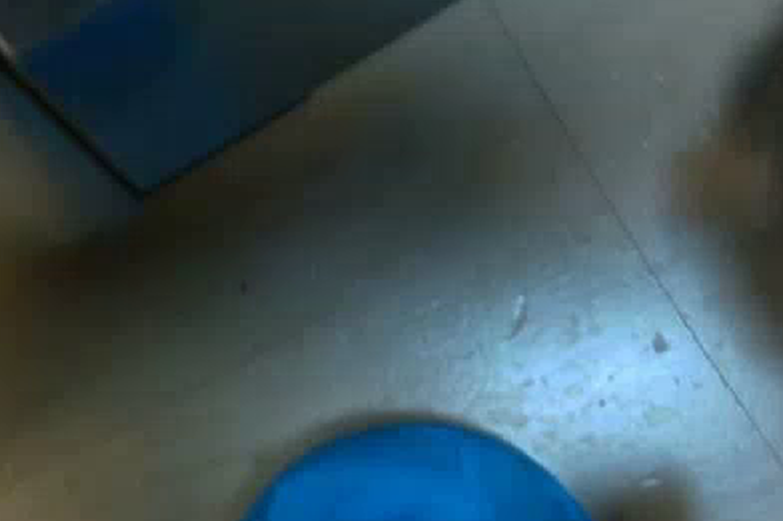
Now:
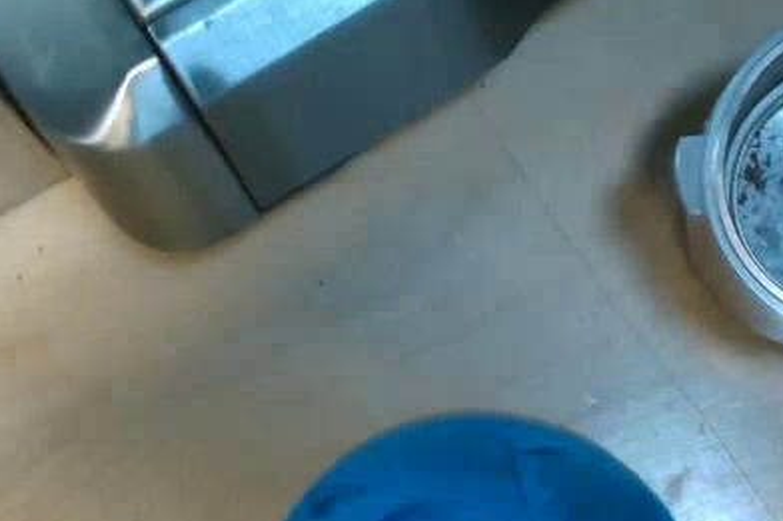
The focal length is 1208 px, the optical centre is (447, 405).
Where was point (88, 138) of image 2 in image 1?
out of view
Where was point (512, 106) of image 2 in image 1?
[546, 6]
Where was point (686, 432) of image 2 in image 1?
[778, 515]
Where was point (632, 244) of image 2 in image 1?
[717, 233]
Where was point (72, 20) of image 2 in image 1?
out of view
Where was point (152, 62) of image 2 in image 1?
out of view
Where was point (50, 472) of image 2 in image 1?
out of view
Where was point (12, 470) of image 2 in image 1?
out of view
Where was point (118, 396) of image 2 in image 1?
out of view
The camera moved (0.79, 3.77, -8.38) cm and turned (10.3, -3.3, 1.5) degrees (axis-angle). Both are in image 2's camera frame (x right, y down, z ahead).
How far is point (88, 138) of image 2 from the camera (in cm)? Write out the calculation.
Same point in image 1: out of view, so can't triangulate
Depth by eye ≈ 19.3 cm
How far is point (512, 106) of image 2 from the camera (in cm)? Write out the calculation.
Same point in image 1: (546, 6)
Lens distortion: small
With the camera's turn undone = (546, 6) rotated by (-10.3, 3.3, -1.5) degrees = (604, 231)
Shift in y = 231 - 106 = 125 px
Pixels from centre = 231 - 405 = -174 px
Depth = (focal length · move down - pixels from centre · move ahead) / shift = (1208 · 3.77 - (-174) · (-8.38)) / 125 = (4554.16 - 1458.12) / 125 = 3096.04 / 125 = 24.8 cm
